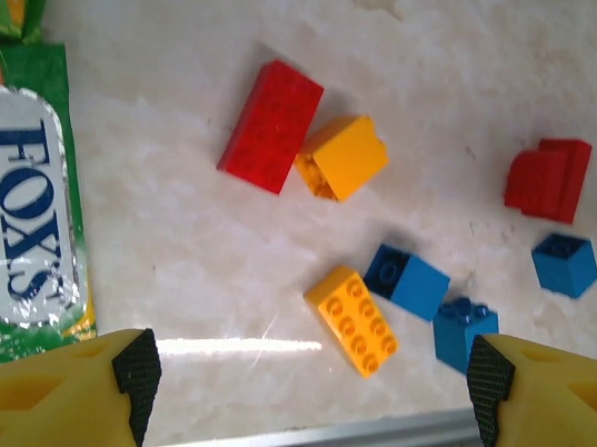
Should a rope on the blue brick at pixel (398, 276) be pulled rightwards to centre it in the frame? Answer in JSON.

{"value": "no"}

The blue brick at pixel (398, 276) should sit in the middle of the final image. Adding canvas is not allowed, only trimming: which side, right or left? Answer in JSON.

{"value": "left"}

Which side of the frame should the arm head for if it wants to avoid the blue lego at pixel (463, 320): right or left? Answer in JSON.

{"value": "left"}

